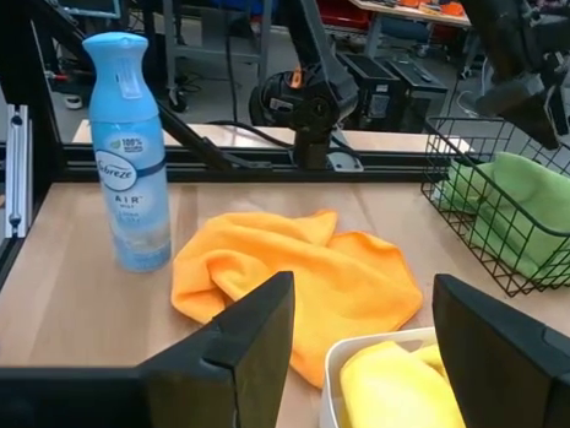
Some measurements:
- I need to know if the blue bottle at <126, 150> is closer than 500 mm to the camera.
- yes
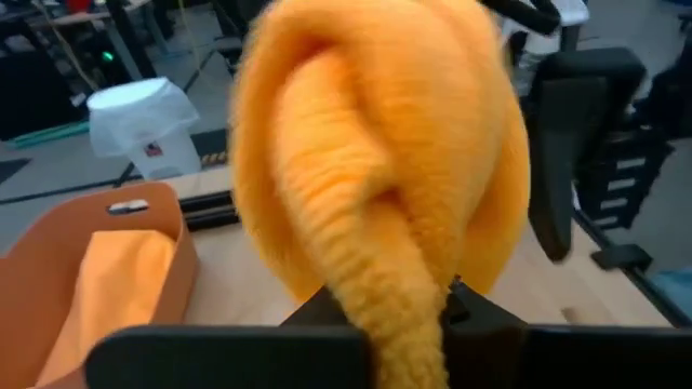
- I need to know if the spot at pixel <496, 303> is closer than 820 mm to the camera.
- yes
